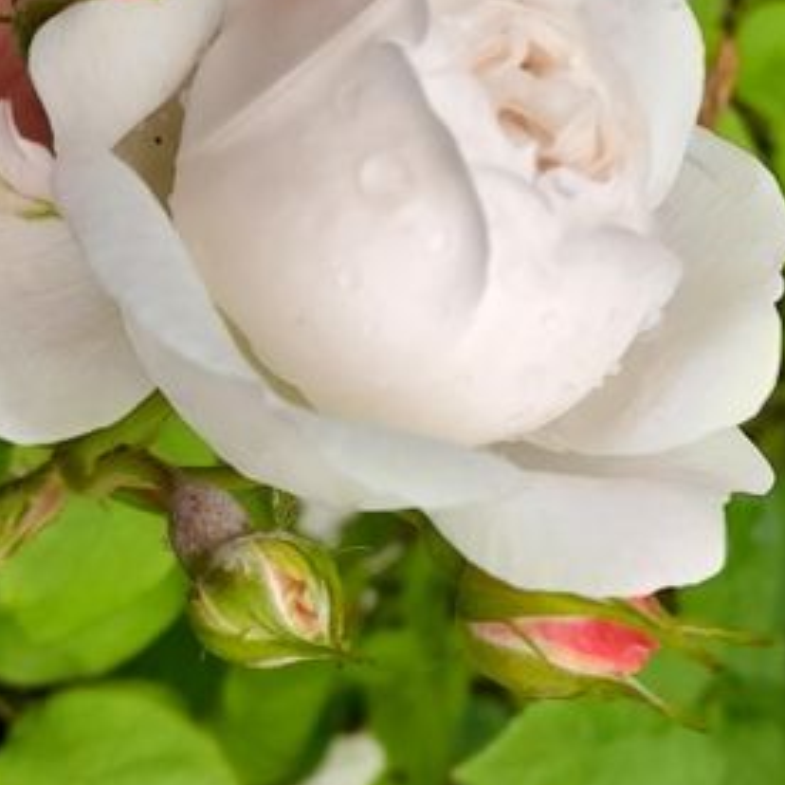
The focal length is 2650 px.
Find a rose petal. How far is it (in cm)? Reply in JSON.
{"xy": [228, 376], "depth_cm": 18.7}
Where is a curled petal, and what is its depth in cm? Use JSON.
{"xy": [701, 314], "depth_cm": 21.6}
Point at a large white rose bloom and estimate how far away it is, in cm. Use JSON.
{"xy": [374, 237], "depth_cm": 19.4}
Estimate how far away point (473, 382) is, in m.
0.197
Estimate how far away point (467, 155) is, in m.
0.195
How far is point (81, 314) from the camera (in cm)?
21.1
